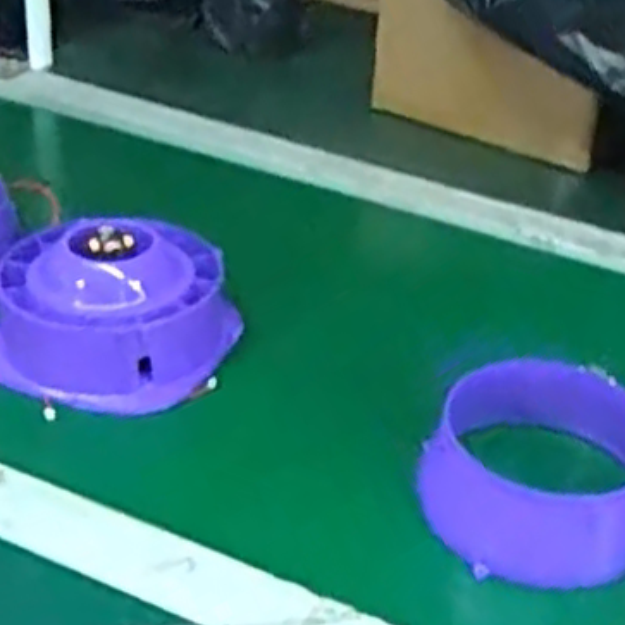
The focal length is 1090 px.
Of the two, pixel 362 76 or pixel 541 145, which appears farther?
pixel 362 76

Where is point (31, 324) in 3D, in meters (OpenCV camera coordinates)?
(-0.157, 0.006, 0.637)

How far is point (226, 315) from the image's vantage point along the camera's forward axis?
0.681 m

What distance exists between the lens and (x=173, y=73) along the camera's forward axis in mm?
1090

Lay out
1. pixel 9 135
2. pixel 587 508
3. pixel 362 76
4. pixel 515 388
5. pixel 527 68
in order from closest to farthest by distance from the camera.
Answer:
pixel 587 508
pixel 515 388
pixel 527 68
pixel 9 135
pixel 362 76

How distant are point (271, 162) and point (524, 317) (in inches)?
10.46

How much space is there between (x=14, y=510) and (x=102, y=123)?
0.489 m

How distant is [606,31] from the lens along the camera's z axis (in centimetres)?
77.6

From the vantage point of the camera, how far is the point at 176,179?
0.976 meters

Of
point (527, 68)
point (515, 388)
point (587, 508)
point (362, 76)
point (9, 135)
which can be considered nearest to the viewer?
point (587, 508)

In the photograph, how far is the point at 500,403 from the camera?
1.997 feet

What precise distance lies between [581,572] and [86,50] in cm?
73.9

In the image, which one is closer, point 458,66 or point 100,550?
point 100,550

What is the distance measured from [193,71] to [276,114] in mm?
91

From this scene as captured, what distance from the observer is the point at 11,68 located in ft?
3.421

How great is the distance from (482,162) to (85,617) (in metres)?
0.587

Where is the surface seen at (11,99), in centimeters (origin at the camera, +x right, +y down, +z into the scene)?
(-27.6, -19.8, 103.3)

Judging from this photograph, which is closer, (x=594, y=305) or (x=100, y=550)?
(x=100, y=550)

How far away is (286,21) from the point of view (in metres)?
1.092

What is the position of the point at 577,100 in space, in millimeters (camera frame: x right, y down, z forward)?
(221, -177, 885)

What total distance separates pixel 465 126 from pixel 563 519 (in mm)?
505

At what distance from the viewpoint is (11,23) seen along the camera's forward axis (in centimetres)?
103.5

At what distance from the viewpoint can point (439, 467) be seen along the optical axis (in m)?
0.552
